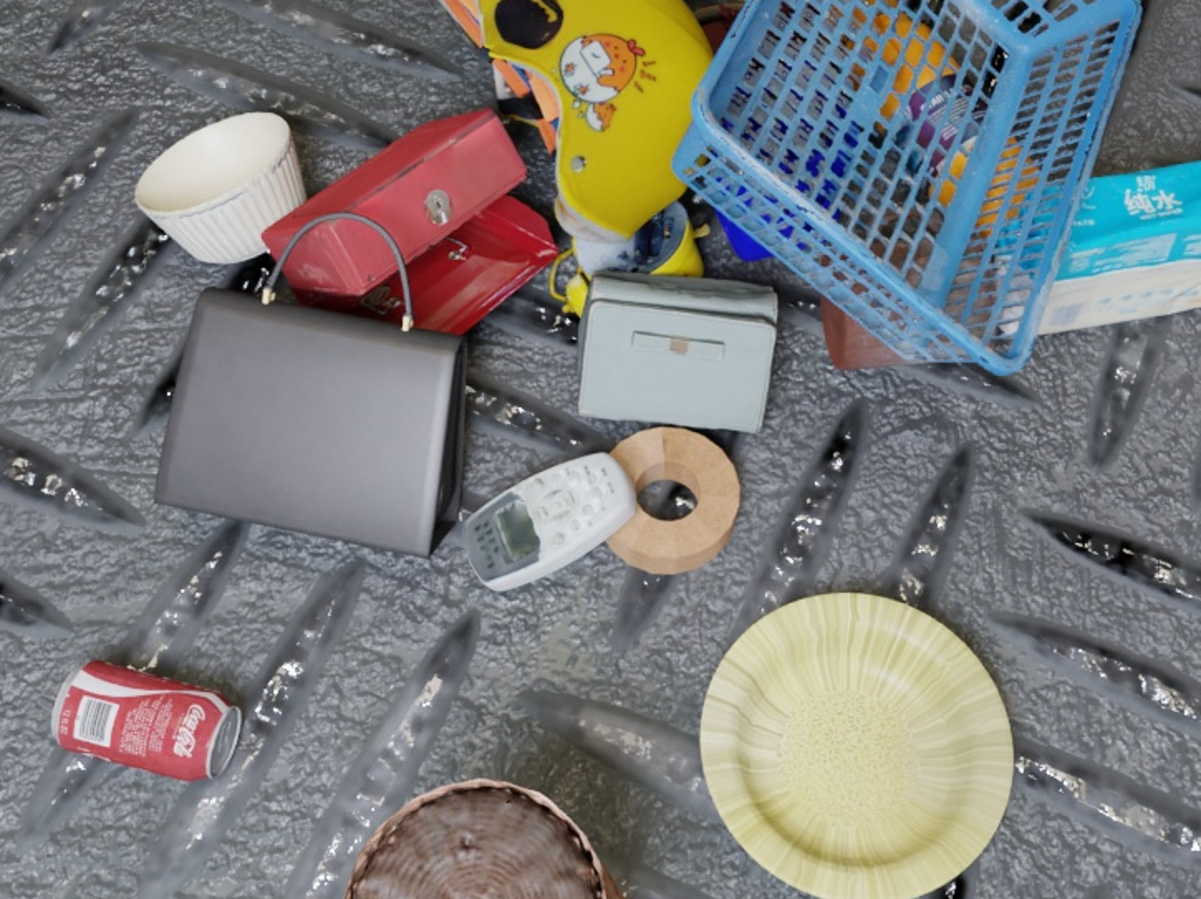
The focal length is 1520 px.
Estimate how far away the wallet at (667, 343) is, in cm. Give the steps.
Edge pixels: (578, 342), (776, 342)
Actual size ≈ 13.2 cm
Size in the image = 776 − 578 = 198 px
Distance from the camera = focal length × actual size ÷ size in the image = 1520 × 13.2 ÷ 198 = 101.3 cm
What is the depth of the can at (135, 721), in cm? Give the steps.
Edge pixels: (56, 698), (236, 745)
Actual size ≈ 10.9 cm
Size in the image = √((236 − 56)² + (745 − 698)²) = 186 px
Distance from the camera = focal length × actual size ÷ size in the image = 1520 × 10.9 ÷ 186 = 89.1 cm
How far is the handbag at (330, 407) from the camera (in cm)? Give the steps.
Edge pixels: (324, 213), (324, 538)
Actual size ≈ 20.2 cm
Size in the image = 538 − 213 = 325 px
Distance from the camera = focal length × actual size ÷ size in the image = 1520 × 20.2 ÷ 325 = 94.5 cm
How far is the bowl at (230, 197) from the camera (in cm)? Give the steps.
Edge pixels: (135, 187), (305, 187)
Actual size ≈ 11.9 cm
Size in the image = 305 − 135 = 170 px
Distance from the camera = focal length × actual size ÷ size in the image = 1520 × 11.9 ÷ 170 = 106.4 cm
